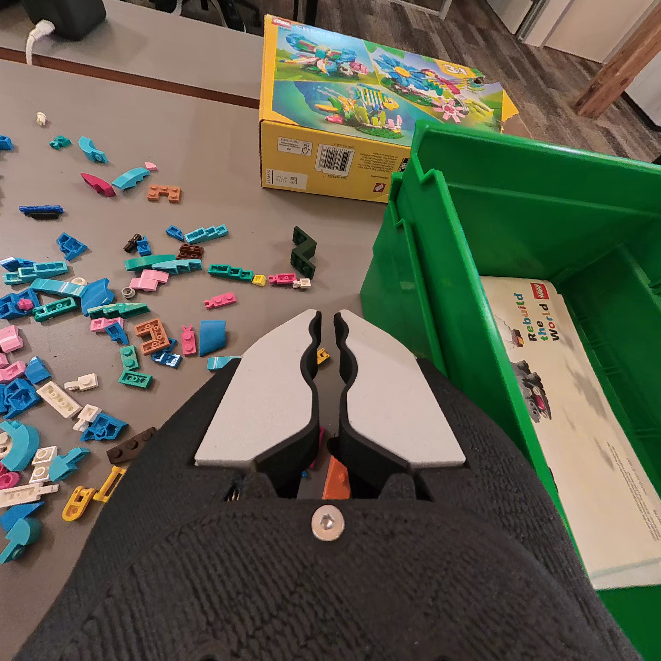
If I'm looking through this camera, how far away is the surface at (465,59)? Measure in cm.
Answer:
About 241.4 centimeters
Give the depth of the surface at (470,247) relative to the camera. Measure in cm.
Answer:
About 20.2 centimeters
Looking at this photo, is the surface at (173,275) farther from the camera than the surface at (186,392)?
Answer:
Yes
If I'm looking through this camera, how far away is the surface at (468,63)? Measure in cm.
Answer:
About 239.1 centimeters
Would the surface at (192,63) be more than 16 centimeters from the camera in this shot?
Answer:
Yes
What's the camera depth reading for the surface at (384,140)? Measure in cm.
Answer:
About 23.9 centimeters
